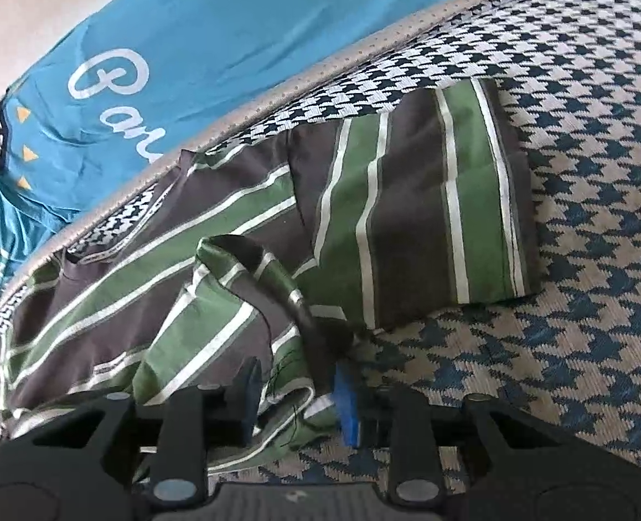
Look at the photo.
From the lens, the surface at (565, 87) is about 22 cm away.
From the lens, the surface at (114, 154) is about 37 cm away.
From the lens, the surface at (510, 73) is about 25 cm away.
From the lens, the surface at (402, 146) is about 24 cm away.
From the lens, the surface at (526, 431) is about 7 cm away.
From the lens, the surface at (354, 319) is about 20 cm away.
